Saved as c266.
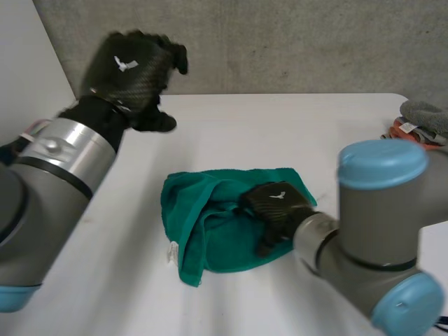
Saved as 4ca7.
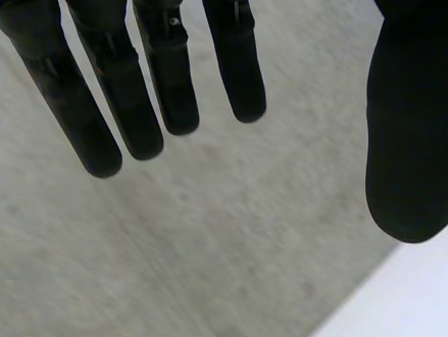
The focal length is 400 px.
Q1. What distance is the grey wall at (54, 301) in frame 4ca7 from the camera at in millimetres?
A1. 613

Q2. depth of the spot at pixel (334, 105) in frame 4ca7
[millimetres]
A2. 837

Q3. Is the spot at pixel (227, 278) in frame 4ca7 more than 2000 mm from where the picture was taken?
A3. No

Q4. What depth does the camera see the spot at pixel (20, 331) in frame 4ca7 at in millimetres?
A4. 589

